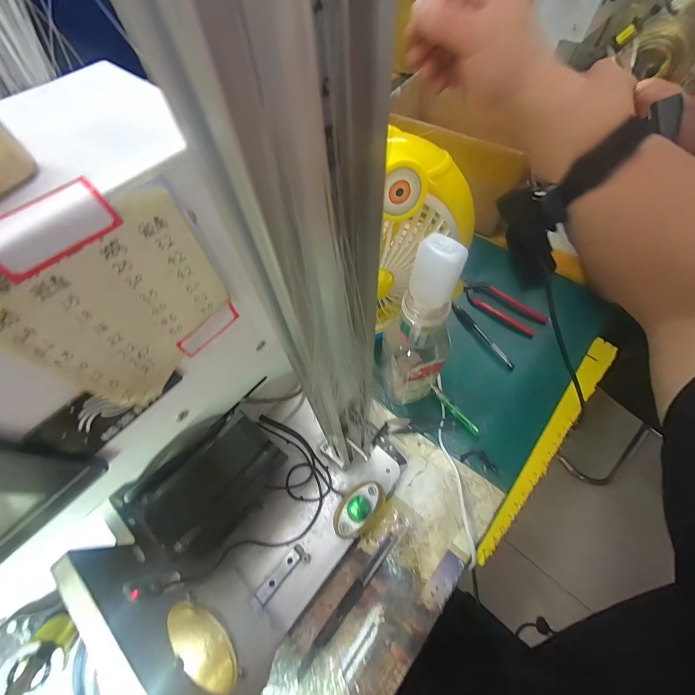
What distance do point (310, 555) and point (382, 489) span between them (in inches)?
3.95

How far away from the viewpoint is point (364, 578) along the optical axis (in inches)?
12.71

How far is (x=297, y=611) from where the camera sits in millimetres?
298

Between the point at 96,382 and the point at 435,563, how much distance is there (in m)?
0.35

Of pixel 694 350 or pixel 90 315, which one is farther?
pixel 694 350

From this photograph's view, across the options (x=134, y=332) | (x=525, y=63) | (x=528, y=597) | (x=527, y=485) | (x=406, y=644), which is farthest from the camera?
(x=528, y=597)

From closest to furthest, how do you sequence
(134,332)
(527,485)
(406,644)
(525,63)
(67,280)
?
(67,280)
(134,332)
(525,63)
(406,644)
(527,485)

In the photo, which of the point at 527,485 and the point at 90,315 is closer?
the point at 90,315

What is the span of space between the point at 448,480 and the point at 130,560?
0.30 m

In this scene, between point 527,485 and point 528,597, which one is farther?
point 528,597

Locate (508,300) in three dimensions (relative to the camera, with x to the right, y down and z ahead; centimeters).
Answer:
(25.5, -7.5, 48.5)

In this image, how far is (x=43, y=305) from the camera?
0.11m

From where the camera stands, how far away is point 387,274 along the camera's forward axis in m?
0.31

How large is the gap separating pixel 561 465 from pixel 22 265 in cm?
131.1

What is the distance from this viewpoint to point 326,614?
31.2 centimetres

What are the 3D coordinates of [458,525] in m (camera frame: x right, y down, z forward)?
(0.121, 0.195, 0.334)

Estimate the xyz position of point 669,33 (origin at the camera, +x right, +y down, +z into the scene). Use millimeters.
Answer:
(519, -506, 492)

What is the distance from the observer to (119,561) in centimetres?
19.8

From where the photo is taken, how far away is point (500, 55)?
23.4cm

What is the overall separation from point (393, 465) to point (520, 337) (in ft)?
0.90

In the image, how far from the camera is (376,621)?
1.005ft

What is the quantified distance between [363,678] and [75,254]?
40.3 centimetres

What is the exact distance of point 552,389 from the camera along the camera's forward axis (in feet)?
1.39
